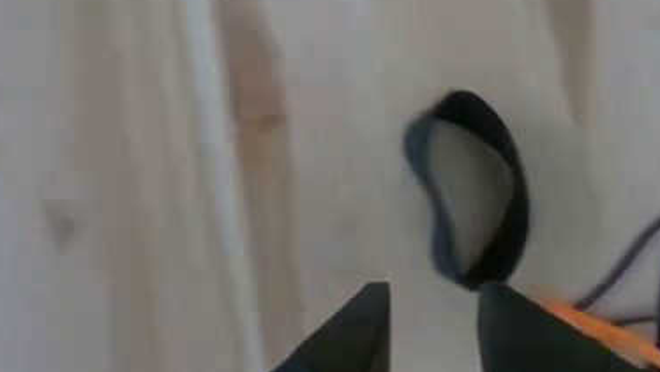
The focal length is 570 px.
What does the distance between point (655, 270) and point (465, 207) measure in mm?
65

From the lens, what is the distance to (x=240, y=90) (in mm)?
170

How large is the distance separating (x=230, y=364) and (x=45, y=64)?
0.099 metres

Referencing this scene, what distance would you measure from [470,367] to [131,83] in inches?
5.07

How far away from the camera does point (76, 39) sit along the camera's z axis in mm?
169

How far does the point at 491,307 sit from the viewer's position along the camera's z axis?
91 millimetres

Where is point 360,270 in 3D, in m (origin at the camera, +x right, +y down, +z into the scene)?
(0.009, 0.025, 0.168)

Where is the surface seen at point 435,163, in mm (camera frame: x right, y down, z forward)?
(32, -7, 170)

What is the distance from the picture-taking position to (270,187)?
6.63 inches

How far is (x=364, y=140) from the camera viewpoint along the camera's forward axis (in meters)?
0.170

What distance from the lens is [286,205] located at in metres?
0.168

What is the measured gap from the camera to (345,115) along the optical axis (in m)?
0.170

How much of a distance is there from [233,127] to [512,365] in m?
0.112

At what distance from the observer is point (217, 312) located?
166 millimetres

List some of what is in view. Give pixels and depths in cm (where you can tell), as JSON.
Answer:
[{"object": "dark rubber band", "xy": [468, 210]}, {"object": "wooden counter", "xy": [52, 99], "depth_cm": 16.8}]
